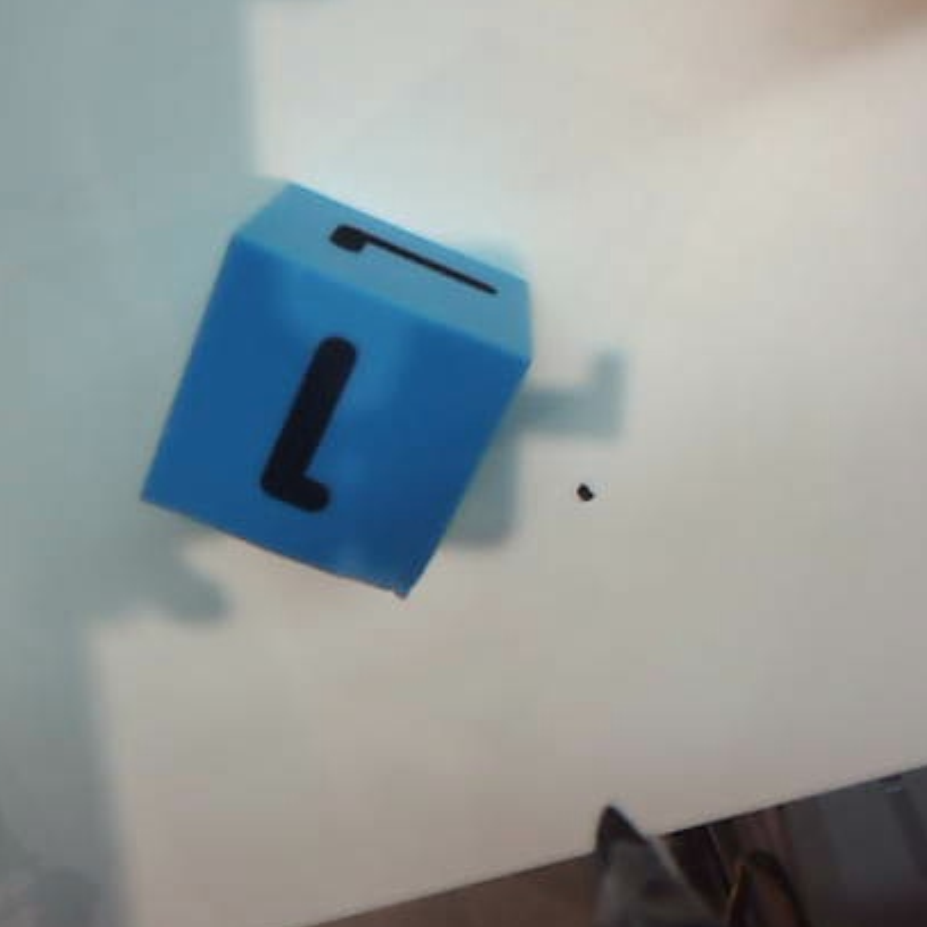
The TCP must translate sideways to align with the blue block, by 0.3 in to the right.
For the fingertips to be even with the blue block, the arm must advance 3.0 in.
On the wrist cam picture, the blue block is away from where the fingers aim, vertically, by 0.6 in up.
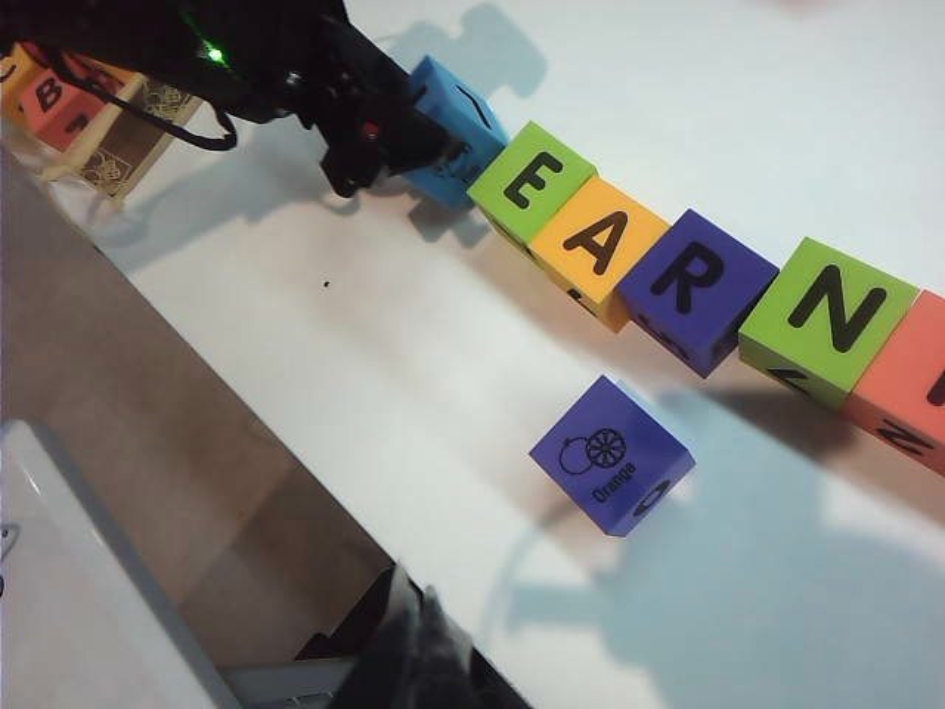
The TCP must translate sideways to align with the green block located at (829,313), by 6.1 in to the right.
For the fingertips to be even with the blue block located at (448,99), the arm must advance 11.3 in.
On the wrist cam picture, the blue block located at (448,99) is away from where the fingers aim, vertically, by 0.6 in up.
